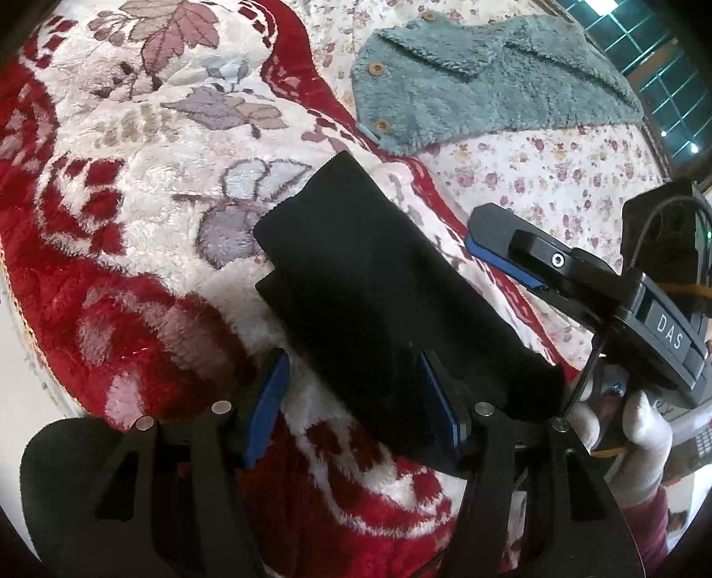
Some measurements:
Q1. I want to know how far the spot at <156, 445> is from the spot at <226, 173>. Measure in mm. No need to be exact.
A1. approximately 166 mm

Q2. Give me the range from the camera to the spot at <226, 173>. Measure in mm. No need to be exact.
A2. approximately 160 mm

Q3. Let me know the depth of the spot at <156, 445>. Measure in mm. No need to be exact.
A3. approximately 53 mm

